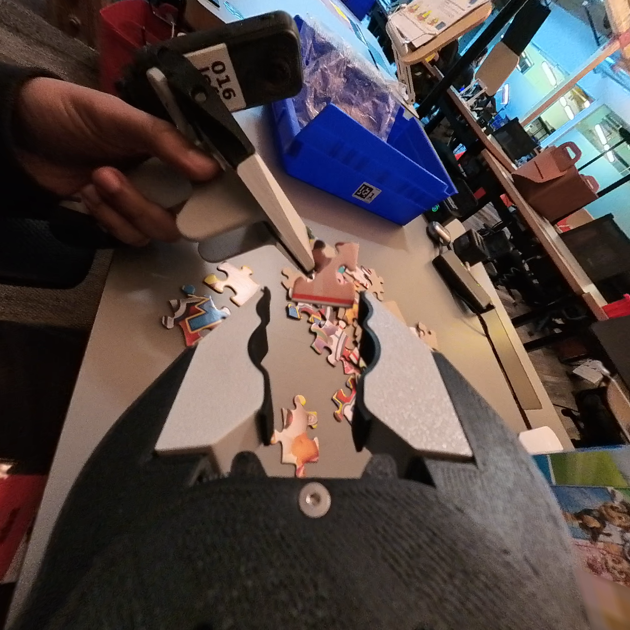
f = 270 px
**Question:** Identify whichever of the blue bin at 358,158 and the point at 154,396 lies farther from the camera.
A: the blue bin at 358,158
B: the point at 154,396
**Answer:** A

**Question:** Find which of the point at 306,418 and the point at 146,120 lies farther from the camera.
A: the point at 146,120
B: the point at 306,418
**Answer:** B

**Question:** farther from camera: the point at 473,170 than the point at 491,208?
A: No
B: Yes
**Answer:** A

**Question:** Which is farther away in this picture, the point at 606,537 or the point at 557,228?
A: the point at 606,537
B: the point at 557,228
**Answer:** B

